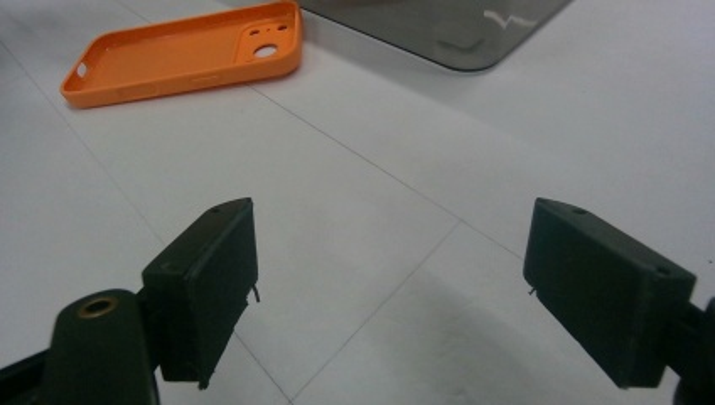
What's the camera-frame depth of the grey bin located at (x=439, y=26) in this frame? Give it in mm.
235 millimetres
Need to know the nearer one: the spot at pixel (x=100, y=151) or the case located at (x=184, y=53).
the spot at pixel (x=100, y=151)
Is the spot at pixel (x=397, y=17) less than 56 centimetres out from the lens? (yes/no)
yes
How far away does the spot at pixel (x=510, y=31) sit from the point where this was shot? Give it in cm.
22.2 centimetres
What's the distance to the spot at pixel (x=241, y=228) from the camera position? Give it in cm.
8.6 centimetres
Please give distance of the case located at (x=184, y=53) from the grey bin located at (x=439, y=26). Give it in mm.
173 millimetres
